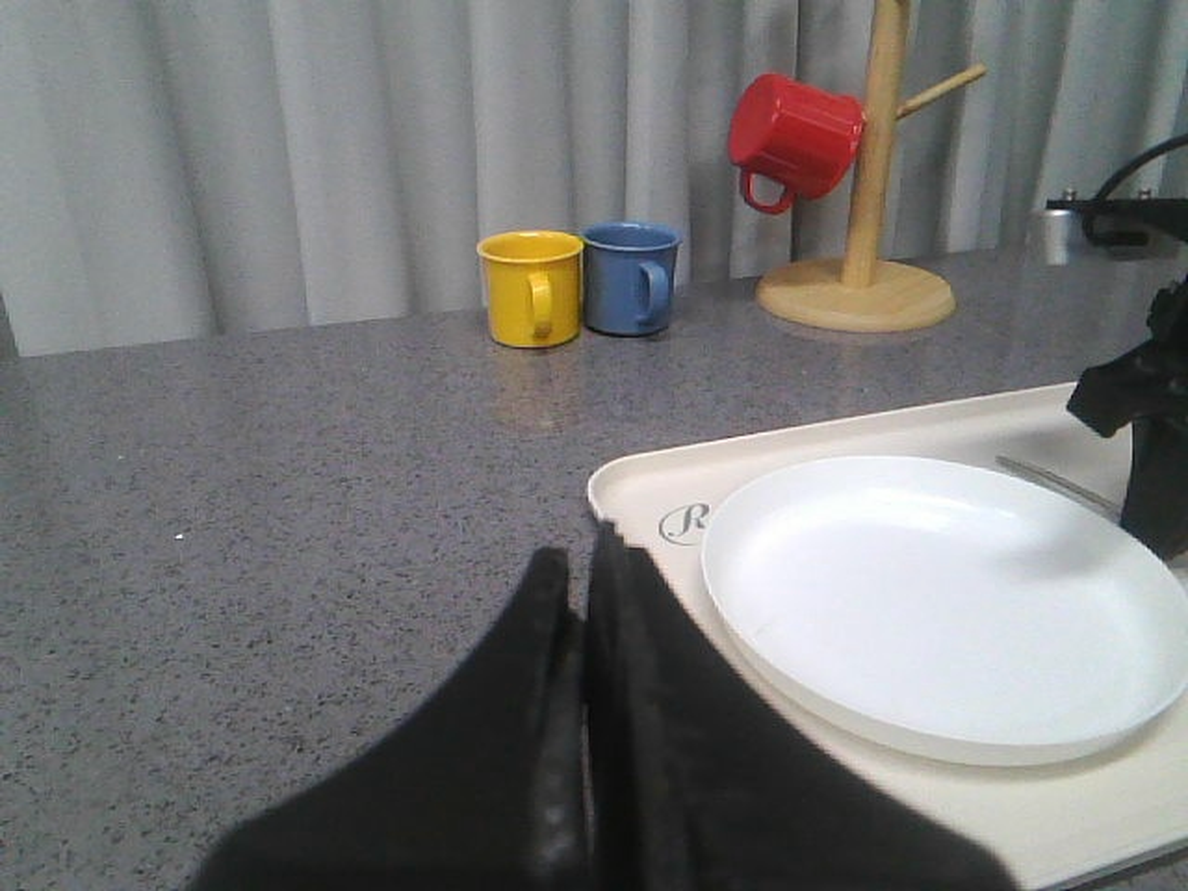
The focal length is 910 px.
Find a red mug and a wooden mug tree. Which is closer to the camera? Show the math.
Red mug: pixel (797, 136), depth ≈ 62.1 cm
Wooden mug tree: pixel (858, 260), depth ≈ 70.9 cm
Depths: 62.1 < 70.9
Answer: red mug
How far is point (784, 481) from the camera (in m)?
0.432
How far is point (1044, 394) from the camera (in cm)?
53.5
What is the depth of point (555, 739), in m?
0.077
